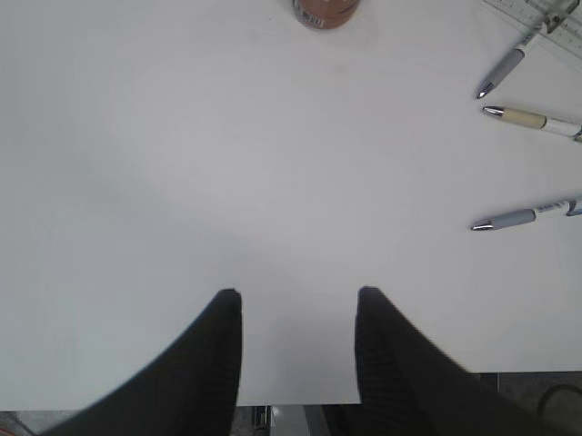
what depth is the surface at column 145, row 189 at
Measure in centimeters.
about 37 centimeters
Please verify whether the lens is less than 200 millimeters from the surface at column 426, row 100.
nope
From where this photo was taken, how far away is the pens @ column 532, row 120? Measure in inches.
about 15 inches
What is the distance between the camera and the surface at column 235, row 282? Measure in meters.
about 0.38 meters
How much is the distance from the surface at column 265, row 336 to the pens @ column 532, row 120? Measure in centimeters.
about 30 centimeters
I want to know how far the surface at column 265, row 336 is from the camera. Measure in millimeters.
about 380 millimeters
